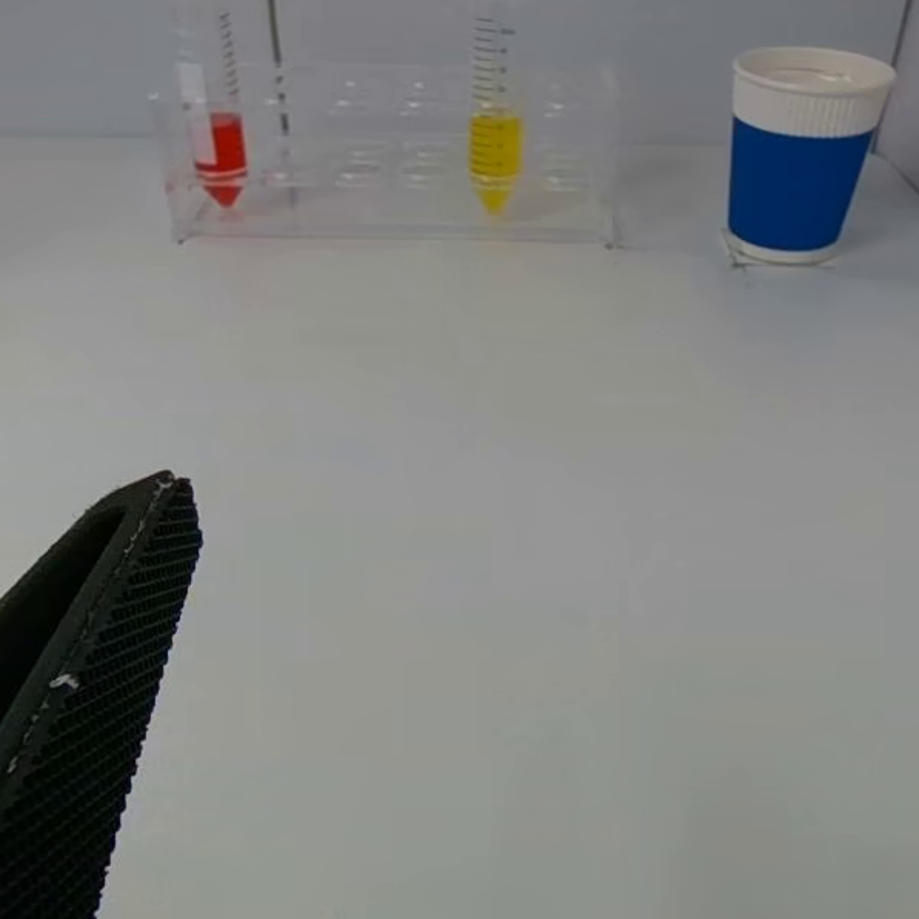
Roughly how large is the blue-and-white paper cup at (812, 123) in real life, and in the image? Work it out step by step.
Physical size ≈ 11.0 cm
Edges: (806, 261), (816, 48)
Apparent size = sqrt((816 - 806)^2 + (261 - 48)^2) = 213 px
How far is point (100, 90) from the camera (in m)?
0.66
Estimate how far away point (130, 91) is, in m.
0.66
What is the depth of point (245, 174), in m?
0.54
